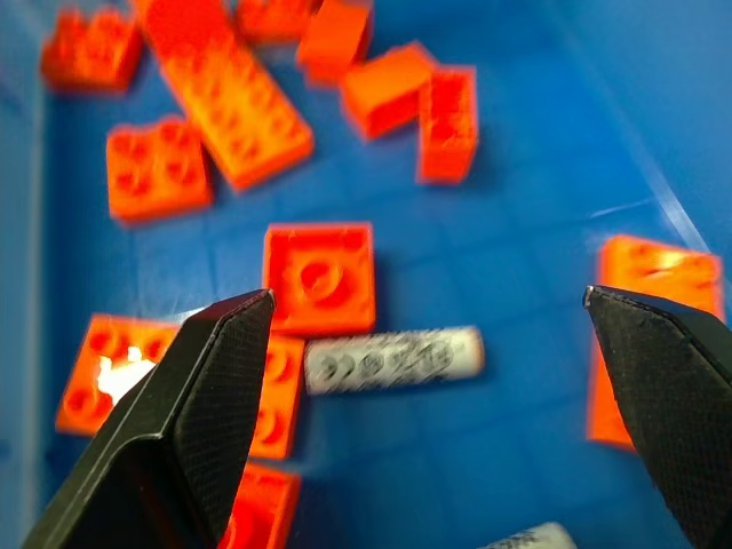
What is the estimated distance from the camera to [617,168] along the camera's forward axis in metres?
0.167

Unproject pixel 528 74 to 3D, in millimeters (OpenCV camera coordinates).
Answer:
(69, -82, 185)

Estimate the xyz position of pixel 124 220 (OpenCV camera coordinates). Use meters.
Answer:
(-0.080, -0.018, 0.150)

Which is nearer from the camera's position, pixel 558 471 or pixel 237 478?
pixel 237 478

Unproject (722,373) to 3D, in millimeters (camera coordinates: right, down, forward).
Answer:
(53, 15, 66)

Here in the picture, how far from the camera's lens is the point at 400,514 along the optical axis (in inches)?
4.77

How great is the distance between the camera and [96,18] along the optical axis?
180 mm

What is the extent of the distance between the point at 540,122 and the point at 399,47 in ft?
0.220

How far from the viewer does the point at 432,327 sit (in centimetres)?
14.0

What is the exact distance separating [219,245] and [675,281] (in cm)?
14.5

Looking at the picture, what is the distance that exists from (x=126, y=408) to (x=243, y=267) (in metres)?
0.089

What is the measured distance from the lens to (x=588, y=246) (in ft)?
0.505

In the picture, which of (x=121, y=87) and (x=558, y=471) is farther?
(x=121, y=87)

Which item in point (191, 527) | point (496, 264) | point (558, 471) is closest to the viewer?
point (191, 527)

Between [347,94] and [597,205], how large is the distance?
0.100 meters

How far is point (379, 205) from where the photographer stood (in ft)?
0.518

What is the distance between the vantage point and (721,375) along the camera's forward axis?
66mm

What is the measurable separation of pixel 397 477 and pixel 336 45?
0.153 meters

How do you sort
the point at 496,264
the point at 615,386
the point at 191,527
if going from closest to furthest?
the point at 191,527 → the point at 615,386 → the point at 496,264

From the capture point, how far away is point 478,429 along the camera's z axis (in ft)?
0.421

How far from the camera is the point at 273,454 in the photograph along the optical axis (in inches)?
4.72

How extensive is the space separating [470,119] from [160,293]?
11.9 cm

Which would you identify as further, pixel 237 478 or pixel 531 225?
pixel 531 225
